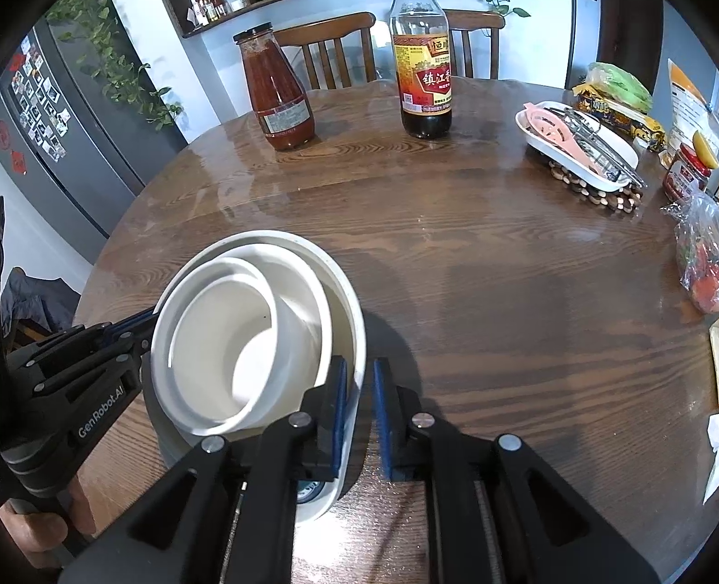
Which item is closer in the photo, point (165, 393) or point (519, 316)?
point (165, 393)

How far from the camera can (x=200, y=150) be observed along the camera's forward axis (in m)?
0.44

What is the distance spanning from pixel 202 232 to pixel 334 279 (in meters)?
0.25

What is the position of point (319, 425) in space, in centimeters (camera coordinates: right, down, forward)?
(-1.2, 4.0, 7.7)

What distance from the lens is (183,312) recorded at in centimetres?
13.9

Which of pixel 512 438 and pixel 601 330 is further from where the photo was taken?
pixel 601 330

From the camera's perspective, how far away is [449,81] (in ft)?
0.78

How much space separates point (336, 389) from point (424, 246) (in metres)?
0.16

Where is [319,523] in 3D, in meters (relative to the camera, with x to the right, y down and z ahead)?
(-0.026, 0.148, 0.134)

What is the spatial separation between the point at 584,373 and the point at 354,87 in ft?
1.85

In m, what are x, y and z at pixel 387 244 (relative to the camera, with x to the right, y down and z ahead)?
(0.023, -0.039, 0.232)

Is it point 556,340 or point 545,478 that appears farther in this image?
point 556,340

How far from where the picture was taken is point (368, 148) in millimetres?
312

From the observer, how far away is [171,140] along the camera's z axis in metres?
1.02

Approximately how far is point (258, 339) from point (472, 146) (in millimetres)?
307

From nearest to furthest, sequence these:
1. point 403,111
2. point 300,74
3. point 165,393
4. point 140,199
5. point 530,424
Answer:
1. point 165,393
2. point 530,424
3. point 403,111
4. point 140,199
5. point 300,74

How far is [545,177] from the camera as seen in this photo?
245mm

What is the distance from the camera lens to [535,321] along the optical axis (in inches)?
6.92

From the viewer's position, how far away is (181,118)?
3.168 feet

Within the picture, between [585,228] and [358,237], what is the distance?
0.22 m

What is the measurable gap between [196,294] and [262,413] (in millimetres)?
81

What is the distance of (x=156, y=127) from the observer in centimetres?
86.8

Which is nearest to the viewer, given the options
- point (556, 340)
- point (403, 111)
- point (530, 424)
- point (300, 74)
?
point (530, 424)
